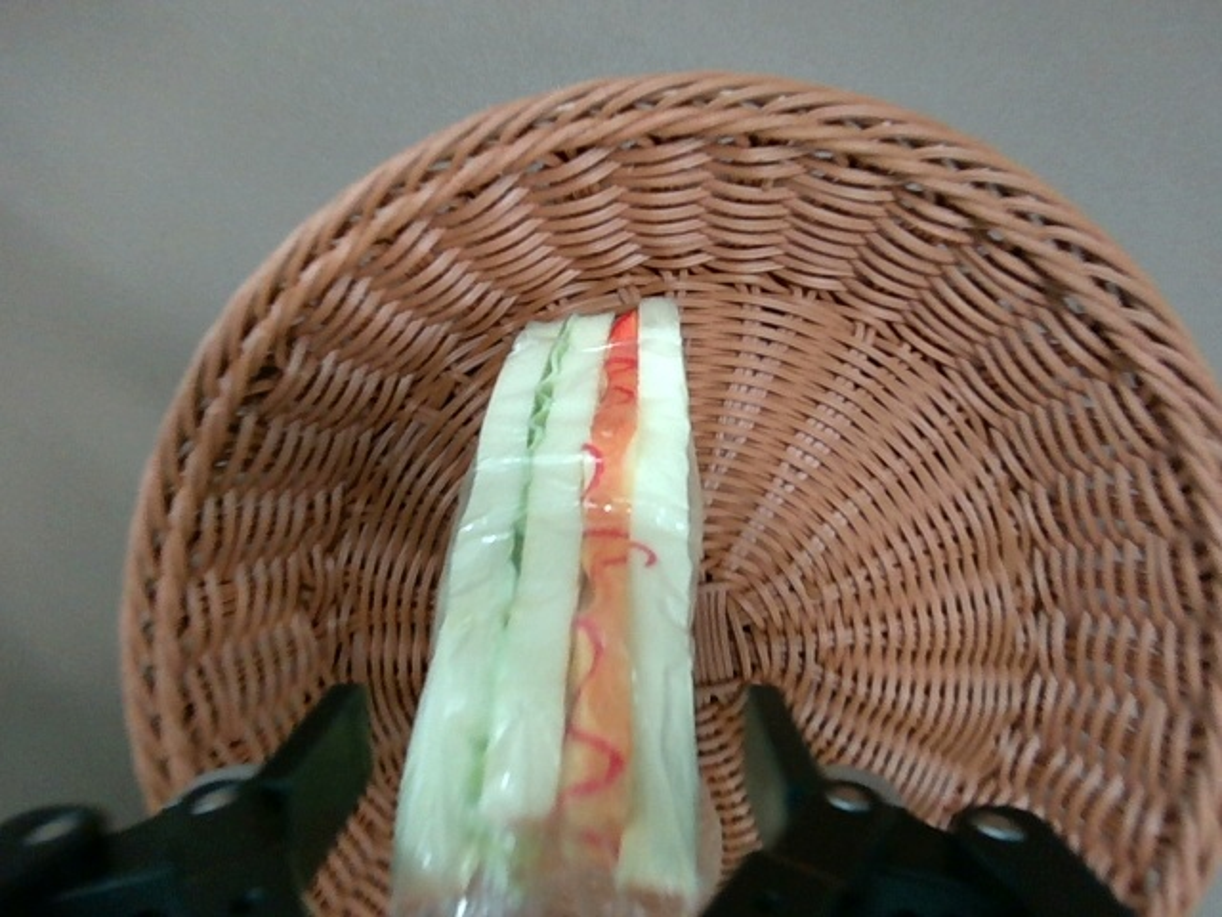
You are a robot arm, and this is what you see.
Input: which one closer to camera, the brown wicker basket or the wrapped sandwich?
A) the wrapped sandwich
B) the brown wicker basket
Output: A)
